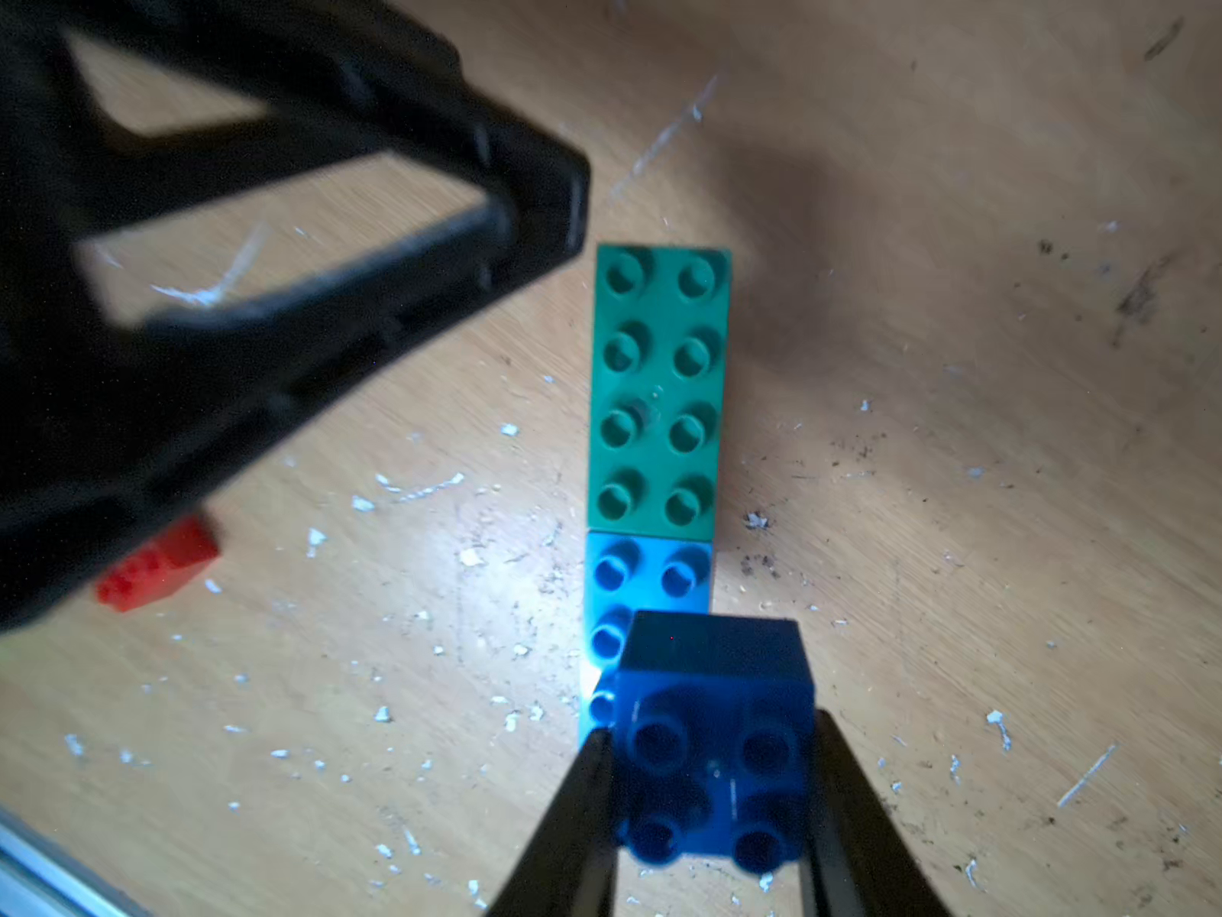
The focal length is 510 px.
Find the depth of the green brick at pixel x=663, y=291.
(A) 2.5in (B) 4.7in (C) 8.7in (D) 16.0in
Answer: B
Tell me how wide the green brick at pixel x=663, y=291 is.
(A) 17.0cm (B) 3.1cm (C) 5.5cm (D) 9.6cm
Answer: B
